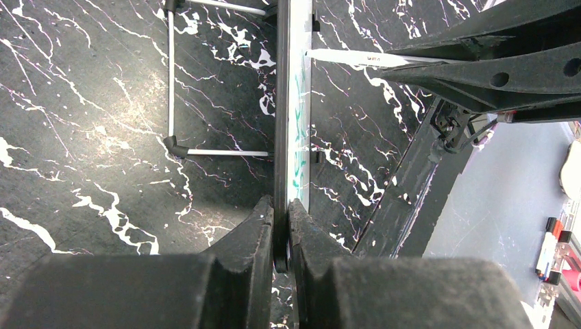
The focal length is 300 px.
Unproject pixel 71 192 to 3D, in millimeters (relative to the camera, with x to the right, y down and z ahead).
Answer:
(-176, 21, 241)

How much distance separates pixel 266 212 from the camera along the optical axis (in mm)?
117

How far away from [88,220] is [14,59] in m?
0.14

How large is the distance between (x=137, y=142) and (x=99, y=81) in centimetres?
6.0

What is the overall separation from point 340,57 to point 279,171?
0.12 meters

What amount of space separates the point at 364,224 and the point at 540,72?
281 mm

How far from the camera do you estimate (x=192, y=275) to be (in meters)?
0.03

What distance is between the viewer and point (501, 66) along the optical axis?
0.522 ft

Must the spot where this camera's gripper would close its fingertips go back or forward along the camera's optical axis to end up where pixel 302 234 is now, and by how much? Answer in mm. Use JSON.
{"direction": "back", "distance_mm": 57}

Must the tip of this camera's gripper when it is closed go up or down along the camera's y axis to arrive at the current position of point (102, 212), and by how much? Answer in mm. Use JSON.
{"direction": "down", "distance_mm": 20}

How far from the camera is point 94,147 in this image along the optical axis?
25.0 centimetres

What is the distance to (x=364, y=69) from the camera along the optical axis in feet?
1.33

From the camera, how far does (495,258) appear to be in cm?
55.3

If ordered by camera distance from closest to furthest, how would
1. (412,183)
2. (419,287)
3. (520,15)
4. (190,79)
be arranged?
1. (419,287)
2. (520,15)
3. (190,79)
4. (412,183)

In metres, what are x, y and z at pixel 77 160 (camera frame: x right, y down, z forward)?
(-0.173, -0.006, 0.244)

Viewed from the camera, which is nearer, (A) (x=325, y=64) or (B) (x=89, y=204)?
(B) (x=89, y=204)

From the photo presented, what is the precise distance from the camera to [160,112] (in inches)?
10.93

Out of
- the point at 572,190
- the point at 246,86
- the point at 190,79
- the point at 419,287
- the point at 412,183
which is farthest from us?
the point at 572,190

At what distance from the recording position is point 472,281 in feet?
0.10

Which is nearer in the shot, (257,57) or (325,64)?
(257,57)

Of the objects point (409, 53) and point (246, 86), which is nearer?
point (409, 53)

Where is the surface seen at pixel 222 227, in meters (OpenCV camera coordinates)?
(-0.064, 0.061, 0.302)

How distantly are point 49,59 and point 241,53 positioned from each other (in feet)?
0.56

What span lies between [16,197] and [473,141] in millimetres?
628

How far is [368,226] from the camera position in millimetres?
399

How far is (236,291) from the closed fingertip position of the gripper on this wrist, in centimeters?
10.2

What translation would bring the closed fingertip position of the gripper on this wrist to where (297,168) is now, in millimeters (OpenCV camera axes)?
(9, -17, 11)
